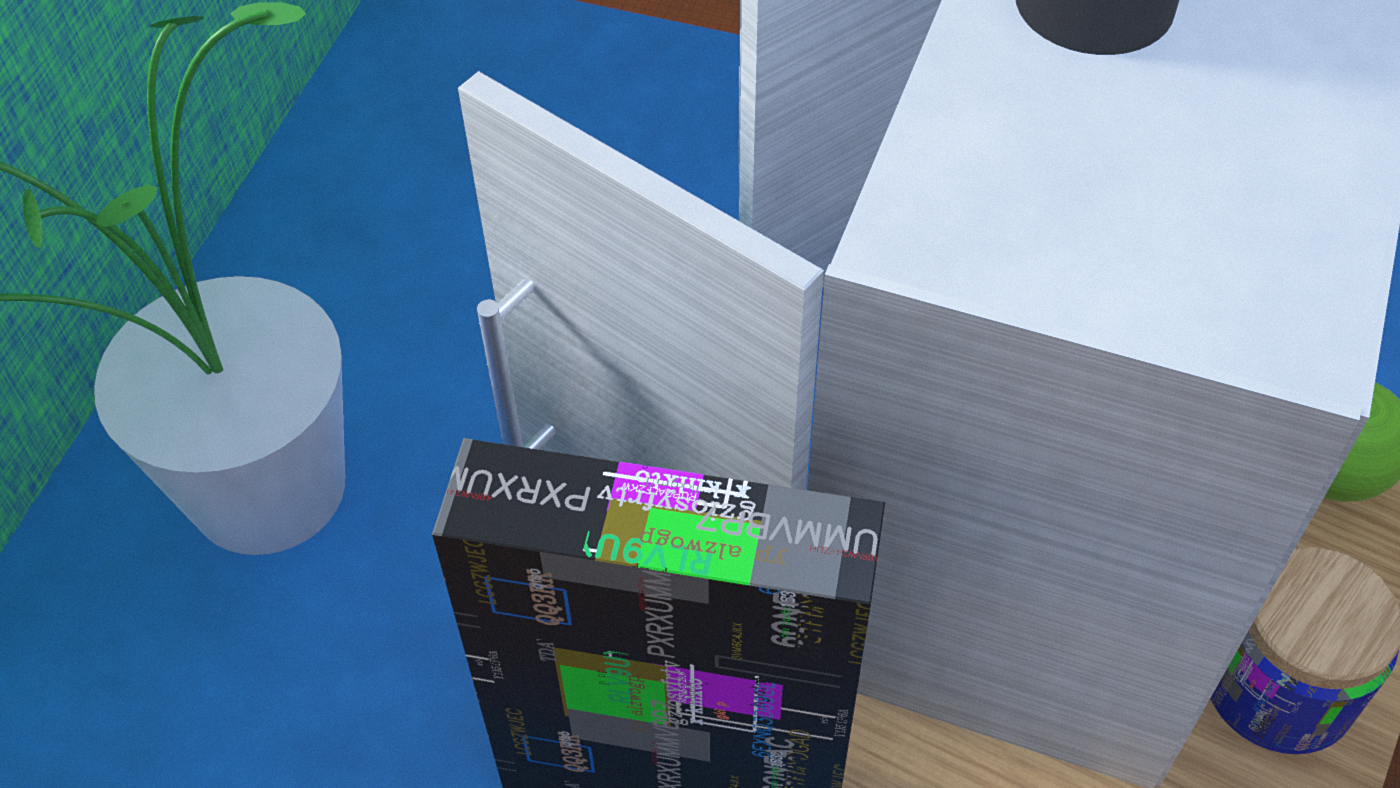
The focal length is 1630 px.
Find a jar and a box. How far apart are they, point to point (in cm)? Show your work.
Jar: pixel (1311, 654), depth ≈ 87.5 cm
Box: pixel (656, 620), depth ≈ 73.2 cm
Difference across the image ≈ 35.1 cm
Depth difference = 87.5 - 73.2 = 14.3 cm
Distance = sqrt(difference across the image^2 + depth difference^2) = sqrt(35.1^2 + 14.3^2) = 37.9 cm
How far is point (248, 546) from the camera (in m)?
1.02
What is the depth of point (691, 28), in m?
1.31
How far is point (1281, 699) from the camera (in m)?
0.90
